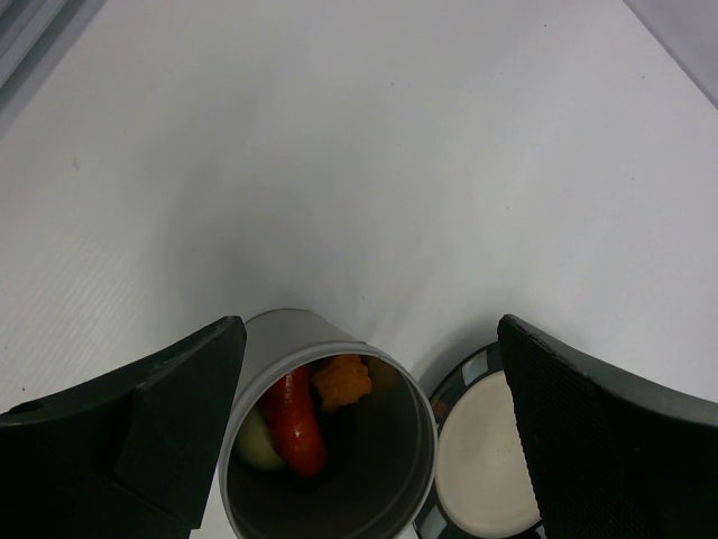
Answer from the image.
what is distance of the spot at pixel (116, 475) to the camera 8 centimetres.
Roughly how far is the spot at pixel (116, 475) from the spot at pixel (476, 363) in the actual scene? 33 centimetres.
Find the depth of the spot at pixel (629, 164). 45 centimetres.
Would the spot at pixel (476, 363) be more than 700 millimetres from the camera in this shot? No.
